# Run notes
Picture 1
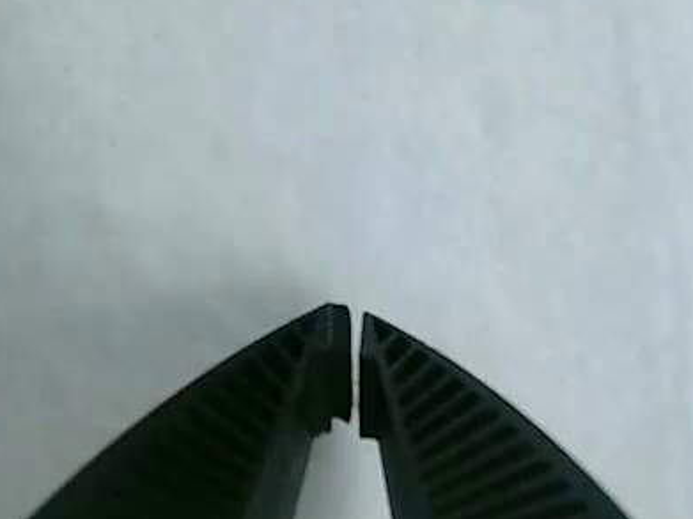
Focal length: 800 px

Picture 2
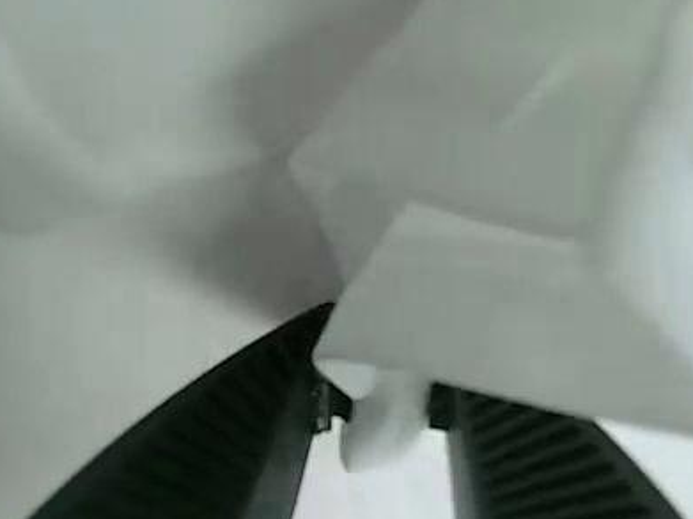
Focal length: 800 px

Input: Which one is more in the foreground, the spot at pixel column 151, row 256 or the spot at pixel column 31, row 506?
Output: the spot at pixel column 151, row 256
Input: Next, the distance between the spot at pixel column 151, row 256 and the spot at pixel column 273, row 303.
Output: 20 millimetres
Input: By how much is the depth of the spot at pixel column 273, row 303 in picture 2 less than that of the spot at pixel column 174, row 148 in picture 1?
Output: 43 millimetres
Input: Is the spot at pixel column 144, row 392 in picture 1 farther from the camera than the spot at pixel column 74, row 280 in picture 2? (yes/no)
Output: yes
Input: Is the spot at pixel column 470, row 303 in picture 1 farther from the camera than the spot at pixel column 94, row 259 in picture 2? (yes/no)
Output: yes
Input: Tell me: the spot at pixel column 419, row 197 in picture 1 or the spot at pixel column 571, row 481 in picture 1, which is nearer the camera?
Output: the spot at pixel column 571, row 481 in picture 1
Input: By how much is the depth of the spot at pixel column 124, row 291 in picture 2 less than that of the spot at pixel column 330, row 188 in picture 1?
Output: 46 millimetres
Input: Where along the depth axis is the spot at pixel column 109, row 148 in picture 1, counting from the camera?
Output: 168 millimetres
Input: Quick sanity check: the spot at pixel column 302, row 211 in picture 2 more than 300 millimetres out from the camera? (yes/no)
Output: no
